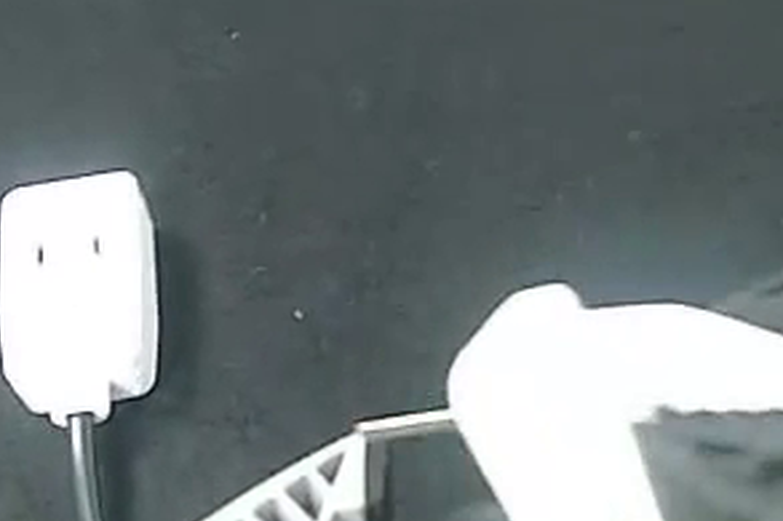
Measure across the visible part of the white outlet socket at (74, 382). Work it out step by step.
Real size ≈ 3.1 cm
Endpoints: (6, 382), (156, 382)
Size in pixels = 156 − 6 = 150 px
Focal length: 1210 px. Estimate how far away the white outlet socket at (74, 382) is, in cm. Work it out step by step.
Distance = focal length × real size / size in pixels = 1210 × 3.1 / 150 = 25.0 cm
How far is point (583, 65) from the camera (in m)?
0.329
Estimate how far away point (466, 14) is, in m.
0.343
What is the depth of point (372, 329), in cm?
28.0
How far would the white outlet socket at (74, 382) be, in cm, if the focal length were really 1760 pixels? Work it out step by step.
Distance = focal length × real size / size in pixels = 1760 × 3.1 / 150 = 36.4 cm
